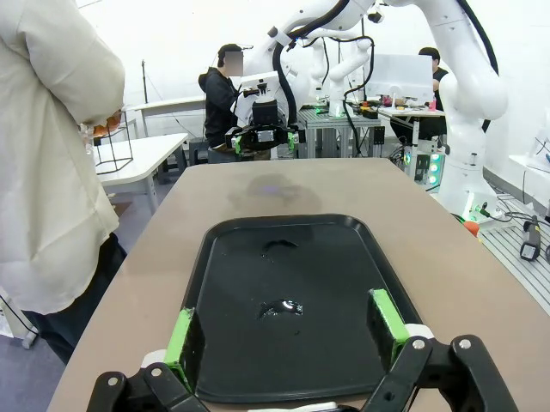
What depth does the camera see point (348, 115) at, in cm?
227.9 cm

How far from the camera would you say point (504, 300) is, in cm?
34.1 cm

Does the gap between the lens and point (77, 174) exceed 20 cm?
yes

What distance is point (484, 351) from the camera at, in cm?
8.7 cm

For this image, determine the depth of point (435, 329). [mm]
315 mm

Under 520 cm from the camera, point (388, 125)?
yes

